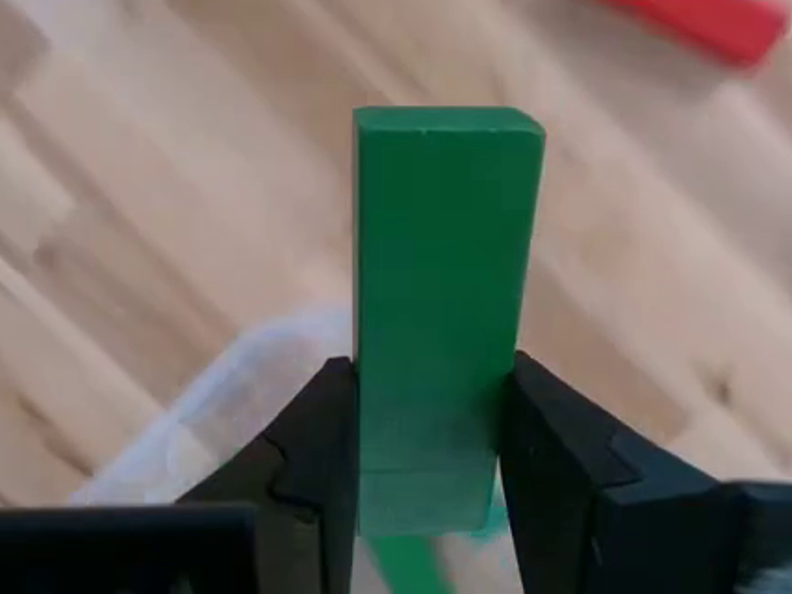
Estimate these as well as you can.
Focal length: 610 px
Is the long green block near (449, 158) narrow enough to grasp if the fingers open to 0.035 meters?
Answer:
yes
Is the red block near (713, 8) closer to the camera or farther from it than the long green block near (449, 158)?
Answer:
farther
Moving the long green block near (449, 158) horizontally to reach the red block near (713, 8): right or left?
Answer:
right
Which way does the red block near (713, 8) have to go in the picture to reach the long green block near (449, 158)? Up or down?
Answer:
down
